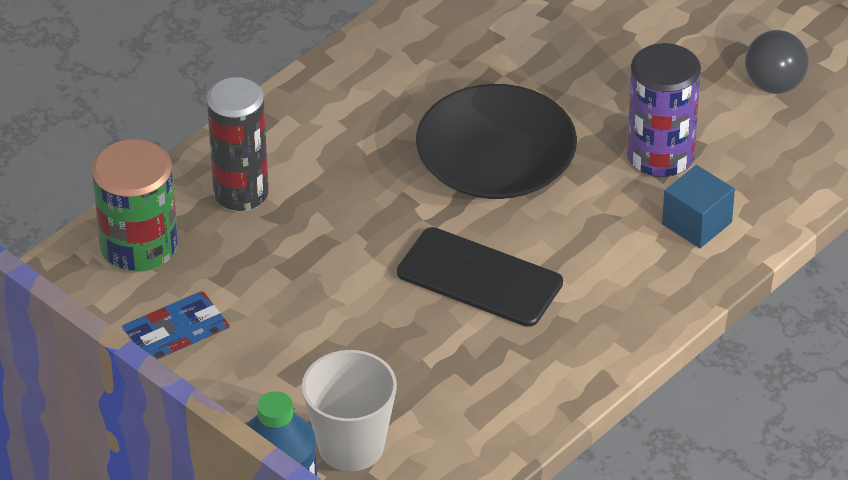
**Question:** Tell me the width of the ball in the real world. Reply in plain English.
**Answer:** Best guess: 0.2 feet.

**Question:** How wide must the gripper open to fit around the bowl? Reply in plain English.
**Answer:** I'd put it at 0.5 feet.

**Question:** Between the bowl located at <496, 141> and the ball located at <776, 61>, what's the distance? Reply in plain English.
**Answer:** Estimated: 0.9 feet.

